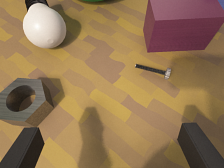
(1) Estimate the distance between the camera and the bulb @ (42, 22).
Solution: 150 mm
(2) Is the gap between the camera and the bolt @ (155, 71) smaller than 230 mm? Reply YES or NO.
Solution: YES
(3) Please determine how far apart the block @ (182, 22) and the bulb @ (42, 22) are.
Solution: 132 mm
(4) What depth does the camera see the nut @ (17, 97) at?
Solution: 145 mm
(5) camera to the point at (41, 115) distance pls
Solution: 137 mm
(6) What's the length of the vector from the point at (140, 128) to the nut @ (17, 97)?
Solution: 117 mm
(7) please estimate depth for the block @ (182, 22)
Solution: 142 mm
